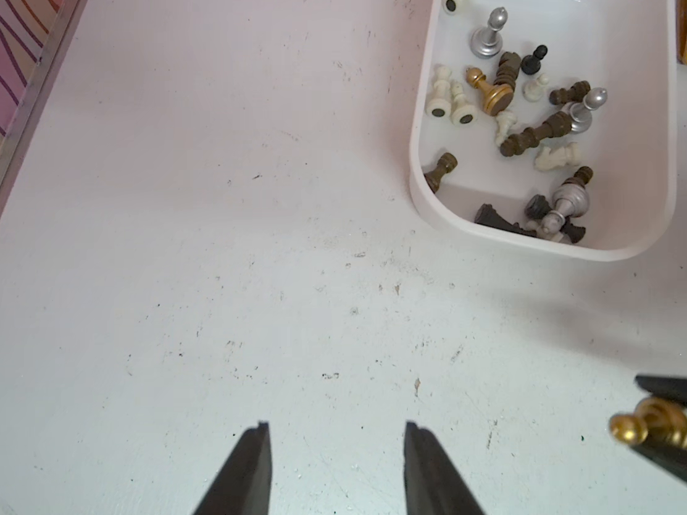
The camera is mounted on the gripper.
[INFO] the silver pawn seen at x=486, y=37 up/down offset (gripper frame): up: 6 centimetres
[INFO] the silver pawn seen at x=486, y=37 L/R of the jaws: right
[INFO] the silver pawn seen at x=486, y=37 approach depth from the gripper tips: 30 centimetres
